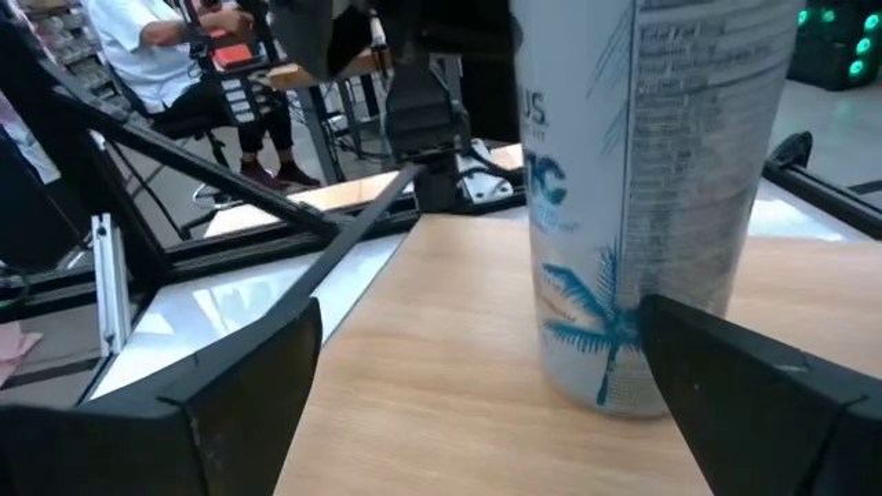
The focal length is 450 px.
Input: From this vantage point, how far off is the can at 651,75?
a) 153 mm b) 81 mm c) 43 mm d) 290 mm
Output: b)
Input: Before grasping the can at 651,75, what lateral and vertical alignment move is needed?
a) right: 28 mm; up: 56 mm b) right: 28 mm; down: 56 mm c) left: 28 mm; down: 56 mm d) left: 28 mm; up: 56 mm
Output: a)
